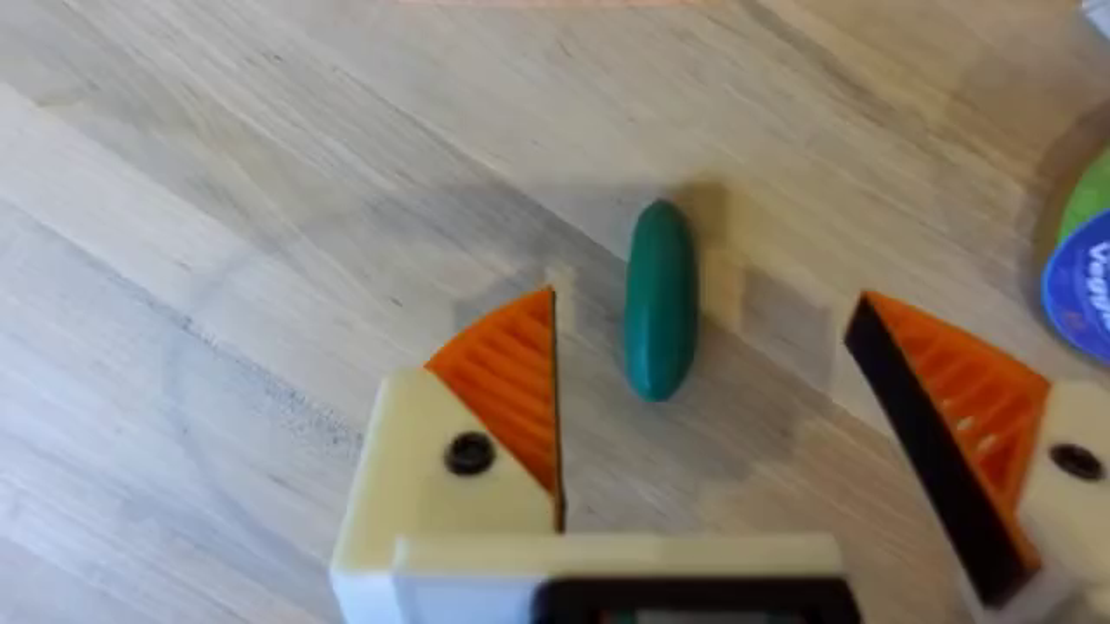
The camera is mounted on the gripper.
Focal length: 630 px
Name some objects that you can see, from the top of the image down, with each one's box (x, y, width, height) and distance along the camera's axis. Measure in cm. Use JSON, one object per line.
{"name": "blue and green container", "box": [1041, 149, 69, 215], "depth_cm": 27.9}
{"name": "green toy cucumber", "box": [624, 199, 75, 201], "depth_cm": 28.0}

